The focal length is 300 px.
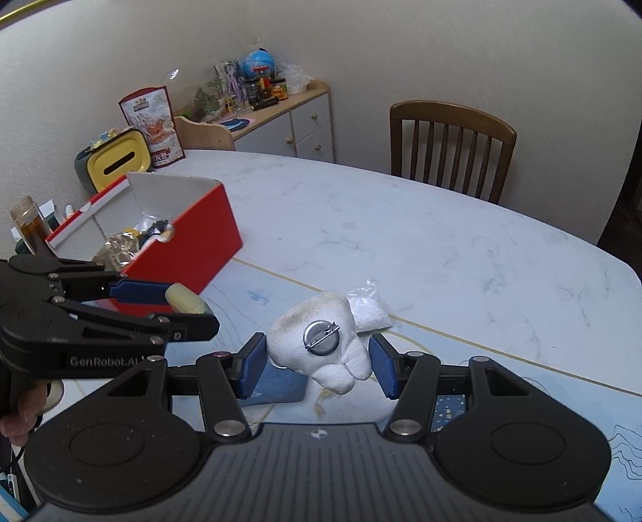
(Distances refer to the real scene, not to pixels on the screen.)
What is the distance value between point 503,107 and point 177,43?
118.4 cm

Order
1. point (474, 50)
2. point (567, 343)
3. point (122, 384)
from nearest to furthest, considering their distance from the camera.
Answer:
point (122, 384) < point (567, 343) < point (474, 50)

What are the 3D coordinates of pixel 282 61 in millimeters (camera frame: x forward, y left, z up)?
(1067, 155, 900)

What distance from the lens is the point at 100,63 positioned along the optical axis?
1.816 ft

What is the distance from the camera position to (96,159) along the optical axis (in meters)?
0.563

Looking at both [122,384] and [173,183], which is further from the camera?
[173,183]

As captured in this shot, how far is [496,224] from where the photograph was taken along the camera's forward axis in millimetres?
432

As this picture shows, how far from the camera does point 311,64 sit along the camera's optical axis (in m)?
1.040

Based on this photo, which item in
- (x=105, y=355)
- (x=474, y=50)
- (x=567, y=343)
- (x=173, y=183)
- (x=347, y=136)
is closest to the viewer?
(x=105, y=355)

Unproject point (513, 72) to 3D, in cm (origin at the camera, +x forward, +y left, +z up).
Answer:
(71.5, -67.8, 68.8)

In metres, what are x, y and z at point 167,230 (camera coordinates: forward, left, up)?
(0.322, 0.176, 0.047)

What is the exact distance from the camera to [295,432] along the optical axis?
56 millimetres

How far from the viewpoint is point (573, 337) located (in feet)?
0.898

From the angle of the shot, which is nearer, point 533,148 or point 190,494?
point 190,494

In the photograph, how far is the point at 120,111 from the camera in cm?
69.5

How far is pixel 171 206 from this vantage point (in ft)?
1.506

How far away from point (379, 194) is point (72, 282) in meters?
0.477

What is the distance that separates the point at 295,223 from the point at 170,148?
52.1 cm

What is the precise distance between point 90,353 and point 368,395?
24.8 centimetres

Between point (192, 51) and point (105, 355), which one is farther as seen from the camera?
point (192, 51)

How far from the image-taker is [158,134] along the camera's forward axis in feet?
2.235

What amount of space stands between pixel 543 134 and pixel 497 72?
0.939ft

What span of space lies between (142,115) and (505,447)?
909 mm
